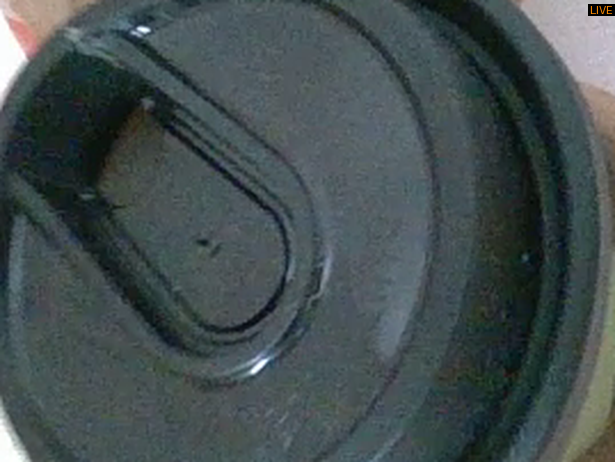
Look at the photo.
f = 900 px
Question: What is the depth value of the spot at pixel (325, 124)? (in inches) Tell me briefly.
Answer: Approximately 4.2 in.

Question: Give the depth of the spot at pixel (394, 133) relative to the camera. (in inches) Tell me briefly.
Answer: Its depth is about 4.0 in.

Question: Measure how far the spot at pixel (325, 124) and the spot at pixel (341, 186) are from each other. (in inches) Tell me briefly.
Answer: Around 0.3 in, point to point.

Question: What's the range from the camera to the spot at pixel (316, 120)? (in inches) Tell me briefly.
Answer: Looks like 4.2 in.

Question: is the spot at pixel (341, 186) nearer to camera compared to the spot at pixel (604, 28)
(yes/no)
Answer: yes

